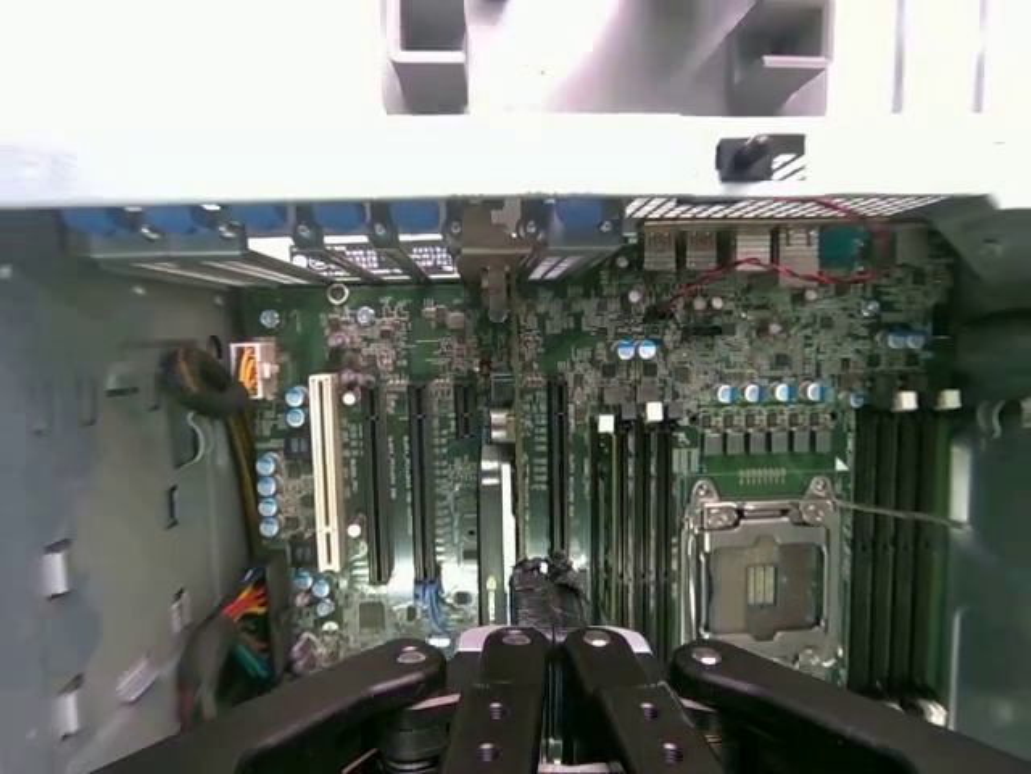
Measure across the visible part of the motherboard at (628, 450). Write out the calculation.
Real size ~ 27.4 cm
Endpoints: (257, 446), (854, 453)
Size in the image = sqrt((854 - 257)**2 + (453 - 446)**2) = 597 px
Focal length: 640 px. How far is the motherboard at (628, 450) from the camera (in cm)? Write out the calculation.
Distance from the camera = focal length * real size / size in the image = 640 * 27.4 / 597 = 29.4 cm
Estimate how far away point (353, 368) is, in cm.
28.2
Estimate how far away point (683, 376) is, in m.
0.286
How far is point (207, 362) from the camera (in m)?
0.237
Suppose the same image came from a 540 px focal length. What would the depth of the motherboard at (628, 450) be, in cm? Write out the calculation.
Distance from the camera = focal length * real size / size in the image = 540 * 27.4 / 597 = 24.8 cm
